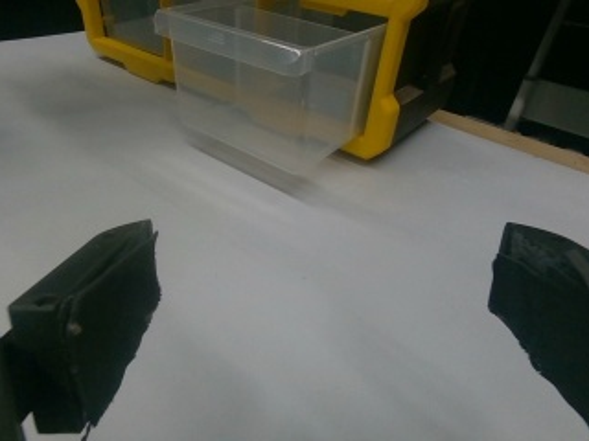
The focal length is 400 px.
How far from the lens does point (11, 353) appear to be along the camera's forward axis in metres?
0.06

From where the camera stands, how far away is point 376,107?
290 mm

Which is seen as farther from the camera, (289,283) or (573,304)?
(289,283)

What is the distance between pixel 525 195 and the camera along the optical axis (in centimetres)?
31.0

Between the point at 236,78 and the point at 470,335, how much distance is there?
194mm

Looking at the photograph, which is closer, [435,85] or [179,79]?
[179,79]

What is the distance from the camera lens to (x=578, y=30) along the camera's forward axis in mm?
1305

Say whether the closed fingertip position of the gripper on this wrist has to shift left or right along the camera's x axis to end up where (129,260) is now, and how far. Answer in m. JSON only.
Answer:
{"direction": "left", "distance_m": 0.037}

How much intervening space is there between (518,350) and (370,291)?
0.07 meters

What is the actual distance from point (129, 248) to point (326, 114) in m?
0.20

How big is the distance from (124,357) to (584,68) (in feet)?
5.56

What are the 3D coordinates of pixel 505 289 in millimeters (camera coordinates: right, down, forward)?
(42, 14, 81)

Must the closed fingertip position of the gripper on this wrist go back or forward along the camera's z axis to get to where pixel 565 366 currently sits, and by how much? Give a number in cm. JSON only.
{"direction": "back", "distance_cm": 4.2}

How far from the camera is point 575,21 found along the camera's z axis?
1298mm

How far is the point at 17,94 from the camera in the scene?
37.4 centimetres

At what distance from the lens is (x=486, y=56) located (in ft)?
4.80

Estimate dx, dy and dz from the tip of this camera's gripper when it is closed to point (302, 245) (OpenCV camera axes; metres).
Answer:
(-0.001, 0.008, 0.125)

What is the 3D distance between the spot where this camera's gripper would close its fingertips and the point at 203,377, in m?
0.09

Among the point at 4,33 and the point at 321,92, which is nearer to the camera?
the point at 321,92

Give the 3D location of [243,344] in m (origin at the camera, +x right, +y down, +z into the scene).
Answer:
(-0.023, 0.056, 0.179)

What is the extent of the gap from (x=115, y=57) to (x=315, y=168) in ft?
0.99

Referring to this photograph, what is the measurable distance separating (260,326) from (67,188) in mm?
169

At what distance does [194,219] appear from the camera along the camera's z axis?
0.25m

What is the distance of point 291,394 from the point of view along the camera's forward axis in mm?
162

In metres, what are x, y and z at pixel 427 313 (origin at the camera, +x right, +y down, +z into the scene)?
(0.067, 0.047, 0.204)

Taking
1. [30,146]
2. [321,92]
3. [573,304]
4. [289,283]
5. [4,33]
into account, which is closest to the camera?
[573,304]

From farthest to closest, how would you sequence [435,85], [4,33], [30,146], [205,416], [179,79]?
[4,33], [435,85], [30,146], [179,79], [205,416]
